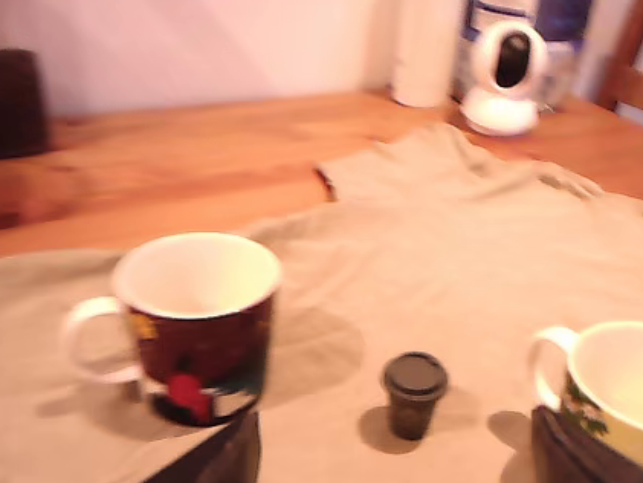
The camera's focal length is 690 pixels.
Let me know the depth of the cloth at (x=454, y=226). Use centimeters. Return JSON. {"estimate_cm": 57}
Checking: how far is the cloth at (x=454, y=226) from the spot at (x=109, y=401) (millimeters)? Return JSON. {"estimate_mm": 312}
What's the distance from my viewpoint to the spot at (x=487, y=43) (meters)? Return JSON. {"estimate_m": 0.73}
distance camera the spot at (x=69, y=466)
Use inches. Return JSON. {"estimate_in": 14}
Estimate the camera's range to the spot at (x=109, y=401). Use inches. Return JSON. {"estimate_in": 15}
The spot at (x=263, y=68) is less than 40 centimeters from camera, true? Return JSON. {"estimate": false}
